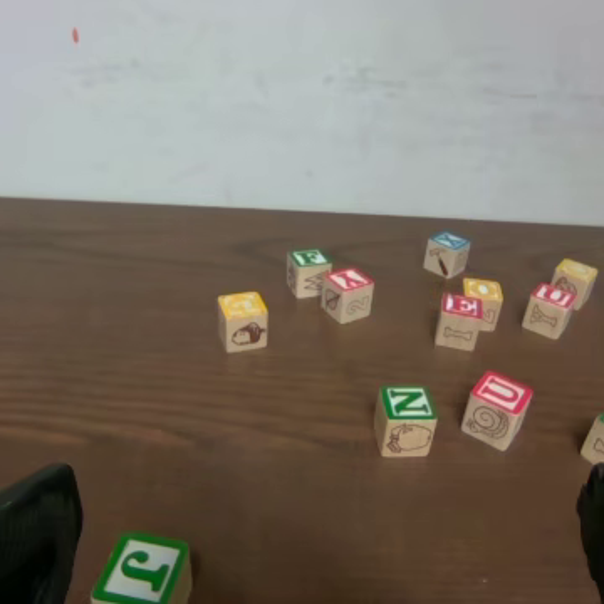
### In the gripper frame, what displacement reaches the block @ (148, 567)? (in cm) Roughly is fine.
7 left, 12 down and 8 forward

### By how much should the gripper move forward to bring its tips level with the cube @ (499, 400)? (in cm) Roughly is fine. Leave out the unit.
19

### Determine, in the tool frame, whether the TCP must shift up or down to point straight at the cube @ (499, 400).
down

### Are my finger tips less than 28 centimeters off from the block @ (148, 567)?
Yes

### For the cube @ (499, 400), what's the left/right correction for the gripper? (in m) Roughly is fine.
0.10 right

